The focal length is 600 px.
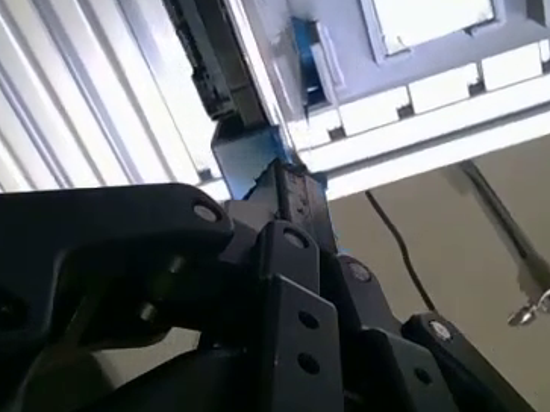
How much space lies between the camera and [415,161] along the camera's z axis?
0.344 metres

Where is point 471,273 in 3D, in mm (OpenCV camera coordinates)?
(452, 155, 1377)

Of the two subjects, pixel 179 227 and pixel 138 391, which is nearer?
pixel 138 391

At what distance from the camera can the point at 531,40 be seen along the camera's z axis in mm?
303

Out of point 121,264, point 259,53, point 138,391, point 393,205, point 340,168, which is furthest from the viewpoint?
point 393,205

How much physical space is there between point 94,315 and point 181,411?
30 millimetres

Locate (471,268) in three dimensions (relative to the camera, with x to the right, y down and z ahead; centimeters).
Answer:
(45.0, 14.4, 137.1)

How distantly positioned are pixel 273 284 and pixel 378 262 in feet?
4.208

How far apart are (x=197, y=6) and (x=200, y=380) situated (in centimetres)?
10.0

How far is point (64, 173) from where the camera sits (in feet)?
1.151

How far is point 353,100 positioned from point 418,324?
219mm

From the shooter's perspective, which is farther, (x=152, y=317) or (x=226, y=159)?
(x=226, y=159)

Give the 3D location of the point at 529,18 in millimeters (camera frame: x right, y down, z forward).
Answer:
(125, -92, 296)

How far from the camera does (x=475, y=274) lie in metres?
1.379

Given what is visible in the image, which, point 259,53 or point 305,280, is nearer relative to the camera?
point 305,280

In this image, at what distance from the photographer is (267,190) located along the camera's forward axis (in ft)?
0.494

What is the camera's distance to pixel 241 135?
0.165 meters

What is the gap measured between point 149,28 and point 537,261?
0.419m

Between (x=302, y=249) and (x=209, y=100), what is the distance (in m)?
0.060

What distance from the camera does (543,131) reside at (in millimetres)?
335

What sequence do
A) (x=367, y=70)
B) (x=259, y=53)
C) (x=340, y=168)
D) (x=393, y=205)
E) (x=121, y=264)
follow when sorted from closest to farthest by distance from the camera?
(x=121, y=264) → (x=259, y=53) → (x=367, y=70) → (x=340, y=168) → (x=393, y=205)

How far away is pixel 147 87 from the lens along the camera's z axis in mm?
323

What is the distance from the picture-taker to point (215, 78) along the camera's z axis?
158 millimetres
